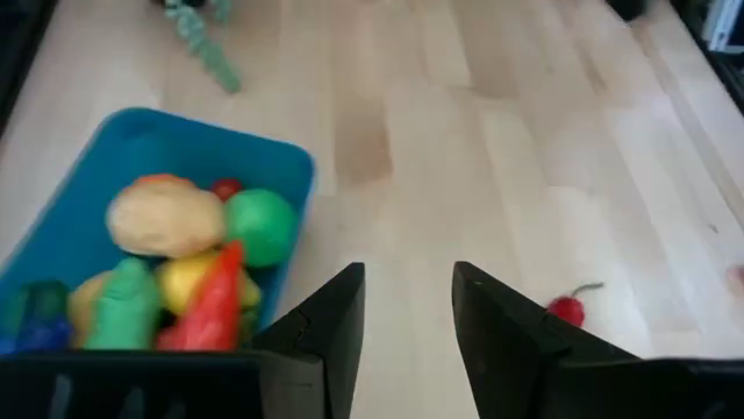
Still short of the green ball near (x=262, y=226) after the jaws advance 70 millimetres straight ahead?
Yes
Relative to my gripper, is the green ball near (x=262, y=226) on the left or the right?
Left
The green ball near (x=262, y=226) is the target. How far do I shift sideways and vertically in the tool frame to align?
Left 78 millimetres, down 29 millimetres
